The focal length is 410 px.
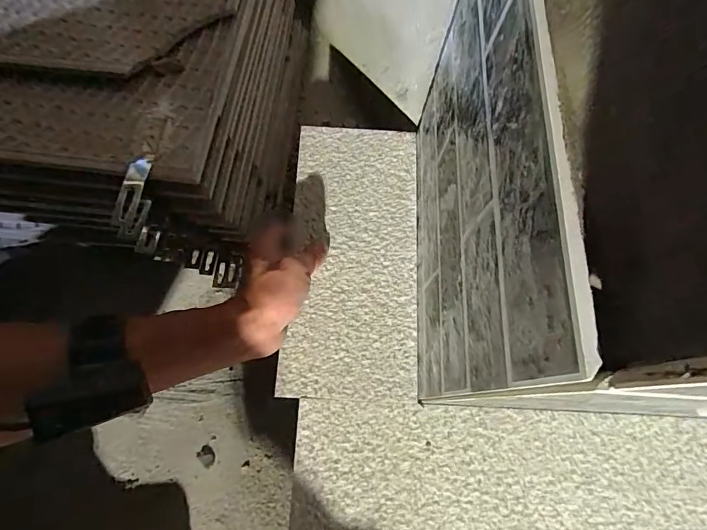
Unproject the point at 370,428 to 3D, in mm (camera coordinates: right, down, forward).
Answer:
(16, 149, 374)

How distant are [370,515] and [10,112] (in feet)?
1.43

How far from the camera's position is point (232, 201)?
1.236 ft

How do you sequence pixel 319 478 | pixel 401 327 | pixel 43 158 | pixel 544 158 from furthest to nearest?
1. pixel 401 327
2. pixel 319 478
3. pixel 43 158
4. pixel 544 158

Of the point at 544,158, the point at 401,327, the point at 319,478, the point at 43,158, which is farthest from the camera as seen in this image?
the point at 401,327

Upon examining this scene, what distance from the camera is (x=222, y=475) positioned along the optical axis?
0.45 m

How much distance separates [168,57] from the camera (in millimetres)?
337

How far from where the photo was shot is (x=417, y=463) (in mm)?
367

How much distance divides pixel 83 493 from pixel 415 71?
597 millimetres

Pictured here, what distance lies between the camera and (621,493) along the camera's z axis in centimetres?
36.7

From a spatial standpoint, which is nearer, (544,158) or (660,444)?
(544,158)

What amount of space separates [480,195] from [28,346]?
1.076 ft

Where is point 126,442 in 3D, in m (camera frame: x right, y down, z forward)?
(-0.252, 0.197, 0.454)

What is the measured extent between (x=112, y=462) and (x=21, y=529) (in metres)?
0.10

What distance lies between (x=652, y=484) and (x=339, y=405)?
0.29 meters

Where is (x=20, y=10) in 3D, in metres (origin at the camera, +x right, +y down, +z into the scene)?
(-0.279, -0.214, 0.344)

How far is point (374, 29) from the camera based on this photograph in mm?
528

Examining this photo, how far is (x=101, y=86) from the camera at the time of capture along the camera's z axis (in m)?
0.33

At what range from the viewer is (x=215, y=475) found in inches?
17.58

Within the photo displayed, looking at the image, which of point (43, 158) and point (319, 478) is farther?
point (319, 478)

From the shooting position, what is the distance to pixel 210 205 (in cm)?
34.5

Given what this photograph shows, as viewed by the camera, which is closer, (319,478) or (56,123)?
(56,123)

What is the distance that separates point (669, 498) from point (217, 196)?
47.9cm
